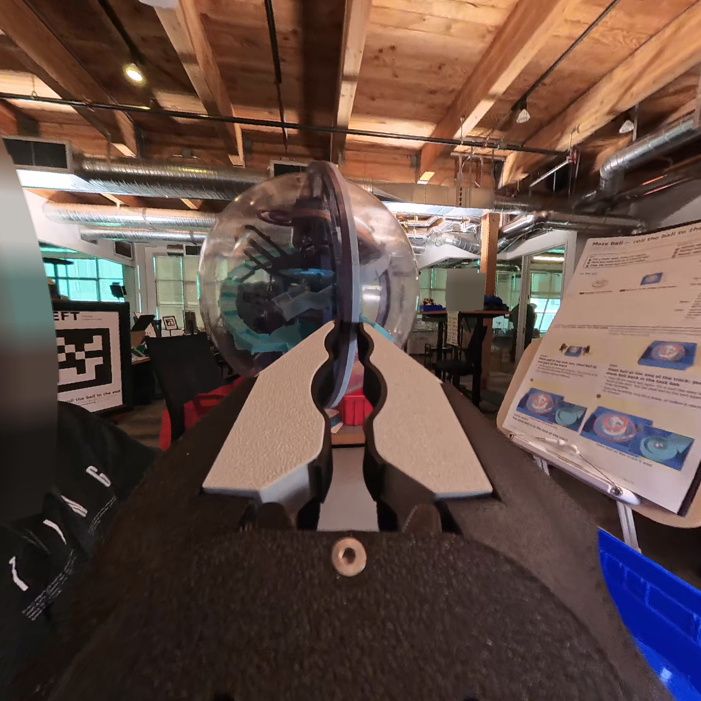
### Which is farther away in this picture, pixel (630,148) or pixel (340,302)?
pixel (630,148)

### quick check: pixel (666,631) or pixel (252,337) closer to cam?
pixel (252,337)

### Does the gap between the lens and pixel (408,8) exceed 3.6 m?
no

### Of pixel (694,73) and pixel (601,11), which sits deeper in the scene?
pixel (694,73)

